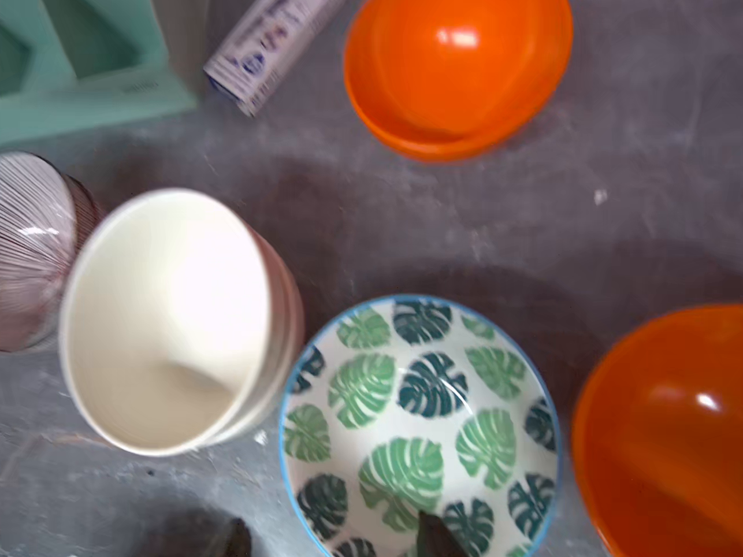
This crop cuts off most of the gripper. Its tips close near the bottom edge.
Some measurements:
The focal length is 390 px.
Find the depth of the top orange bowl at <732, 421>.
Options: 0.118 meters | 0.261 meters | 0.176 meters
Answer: 0.176 meters
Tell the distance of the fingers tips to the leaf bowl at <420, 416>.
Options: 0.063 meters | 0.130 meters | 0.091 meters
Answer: 0.130 meters
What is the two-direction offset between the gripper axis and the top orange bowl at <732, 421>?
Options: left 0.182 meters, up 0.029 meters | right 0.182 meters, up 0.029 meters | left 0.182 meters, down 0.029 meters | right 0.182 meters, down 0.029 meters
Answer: right 0.182 meters, down 0.029 meters
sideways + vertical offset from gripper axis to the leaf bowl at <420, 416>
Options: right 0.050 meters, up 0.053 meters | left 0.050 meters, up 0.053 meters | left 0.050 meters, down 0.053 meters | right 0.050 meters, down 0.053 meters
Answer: right 0.050 meters, down 0.053 meters
